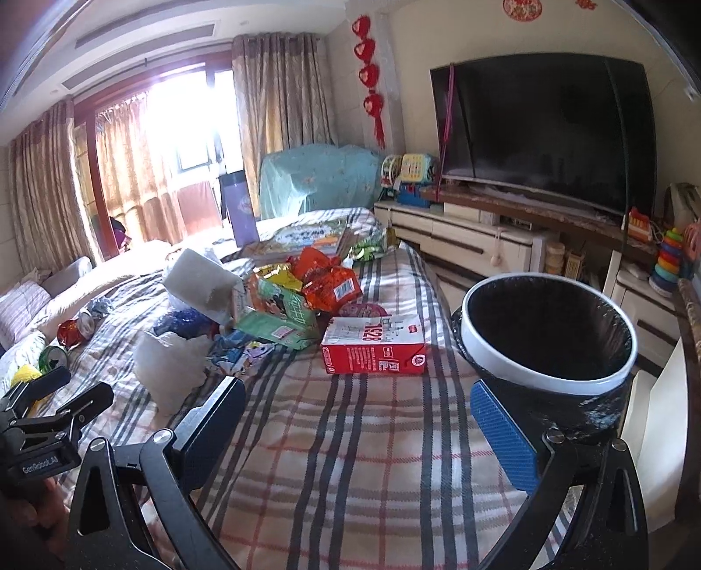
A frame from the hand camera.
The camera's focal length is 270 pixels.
How far is pixel (465, 392) from the red carton at (375, 347)? A rough figure will do. Answer: 3 inches
Distance of the red carton at (375, 347) from the lens? A rough figure will do. Answer: 8 inches
Can you estimate how far pixel (434, 195) is from the TV at (548, 132)? A rough figure will do. Answer: 28 inches
Range to the low cabinet at (473, 246)? A rough figure will do. Answer: 47 inches
